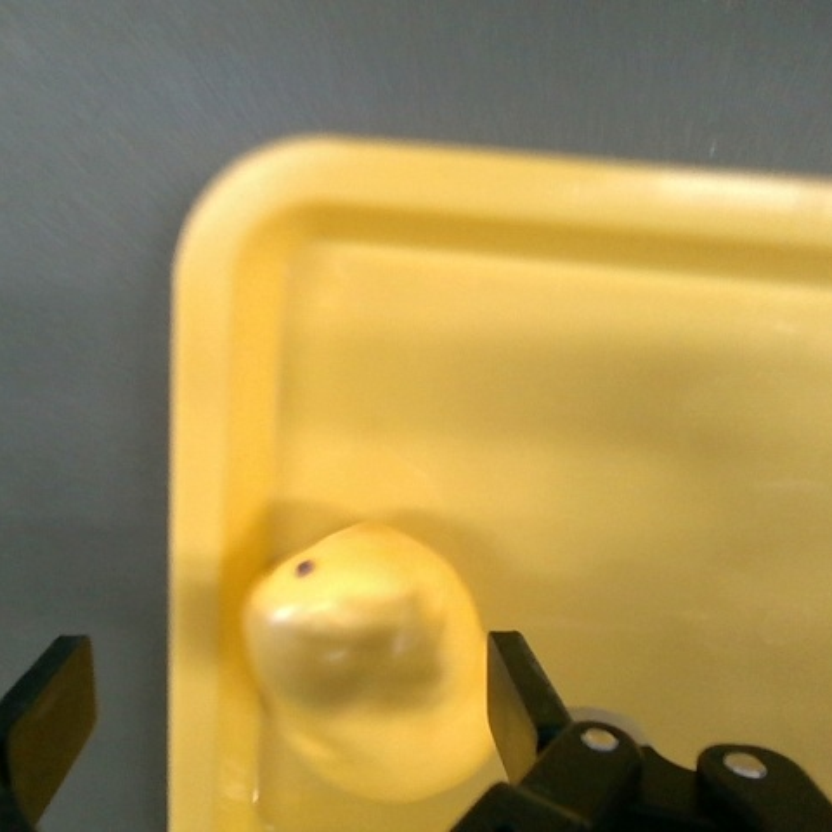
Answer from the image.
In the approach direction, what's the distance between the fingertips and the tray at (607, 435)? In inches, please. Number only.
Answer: 1.7
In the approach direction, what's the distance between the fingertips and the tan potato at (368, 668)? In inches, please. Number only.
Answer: 0.6
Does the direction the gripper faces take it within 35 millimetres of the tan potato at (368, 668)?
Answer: yes
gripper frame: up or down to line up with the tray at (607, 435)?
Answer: up
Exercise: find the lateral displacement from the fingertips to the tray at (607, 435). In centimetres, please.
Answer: right 9.3
